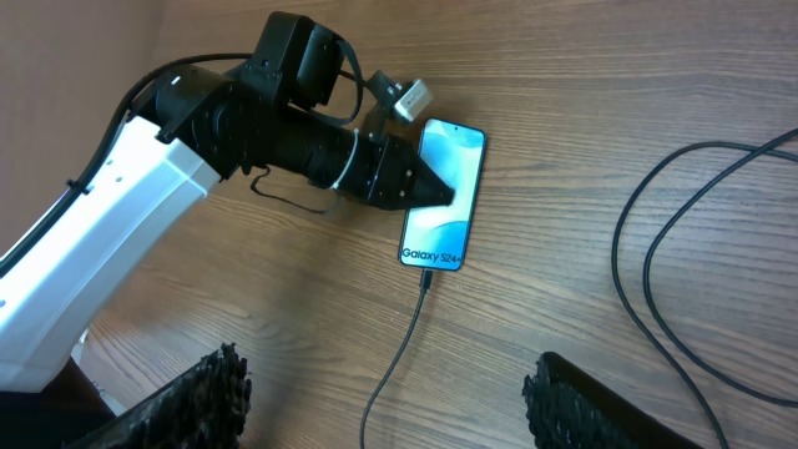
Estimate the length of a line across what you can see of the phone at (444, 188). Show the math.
True size ≈ 16.4 cm
Opposite edges: (429, 267), (457, 123)
Size in the image = √((457 − 429)² + (267 − 123)²) = 147 px
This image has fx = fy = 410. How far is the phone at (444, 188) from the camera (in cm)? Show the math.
Distance = focal length × true size / size in the image = 410 × 16.4 / 147 = 45.7 cm
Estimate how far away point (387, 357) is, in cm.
49.3
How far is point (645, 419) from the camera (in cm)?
6.2
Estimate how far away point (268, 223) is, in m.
0.619
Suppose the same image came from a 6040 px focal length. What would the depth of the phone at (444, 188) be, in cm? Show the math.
Distance = focal length × true size / size in the image = 6040 × 16.4 / 147 = 673.9 cm
